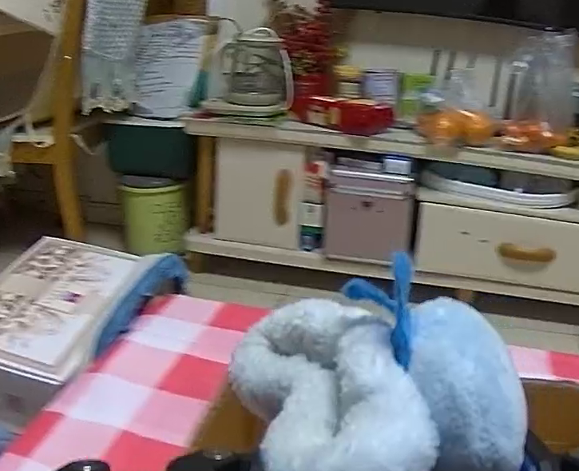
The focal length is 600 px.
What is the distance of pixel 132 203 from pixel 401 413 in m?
1.538

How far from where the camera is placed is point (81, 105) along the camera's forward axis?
4.457ft

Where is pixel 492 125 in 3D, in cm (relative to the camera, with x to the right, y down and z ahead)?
(43.7, -24.7, 124.6)

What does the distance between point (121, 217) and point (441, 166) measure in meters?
0.945

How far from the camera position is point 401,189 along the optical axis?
4.213 feet

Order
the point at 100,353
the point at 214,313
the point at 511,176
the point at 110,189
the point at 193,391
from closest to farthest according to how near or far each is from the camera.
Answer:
1. the point at 193,391
2. the point at 100,353
3. the point at 214,313
4. the point at 511,176
5. the point at 110,189

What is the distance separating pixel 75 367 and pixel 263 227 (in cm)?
99.6

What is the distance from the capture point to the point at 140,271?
59.0 centimetres

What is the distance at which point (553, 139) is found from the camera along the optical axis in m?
1.222

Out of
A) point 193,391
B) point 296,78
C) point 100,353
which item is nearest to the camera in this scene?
point 193,391

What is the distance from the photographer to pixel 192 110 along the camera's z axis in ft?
5.056

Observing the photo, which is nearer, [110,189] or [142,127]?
[142,127]

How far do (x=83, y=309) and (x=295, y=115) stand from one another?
3.129ft

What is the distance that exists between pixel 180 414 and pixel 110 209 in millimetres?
1451

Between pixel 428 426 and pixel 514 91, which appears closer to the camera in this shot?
pixel 428 426

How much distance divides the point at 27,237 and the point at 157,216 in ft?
1.675

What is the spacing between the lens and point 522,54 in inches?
50.48

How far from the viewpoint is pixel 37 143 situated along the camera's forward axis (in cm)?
139.2

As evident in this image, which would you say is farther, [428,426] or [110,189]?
[110,189]

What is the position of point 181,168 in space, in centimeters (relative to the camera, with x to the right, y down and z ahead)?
(-28.1, -17.4, 152.7)

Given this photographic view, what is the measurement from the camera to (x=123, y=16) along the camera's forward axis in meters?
1.433

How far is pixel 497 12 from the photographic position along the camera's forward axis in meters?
1.342

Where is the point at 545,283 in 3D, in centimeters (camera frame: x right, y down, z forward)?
(57.9, 10.5, 126.7)
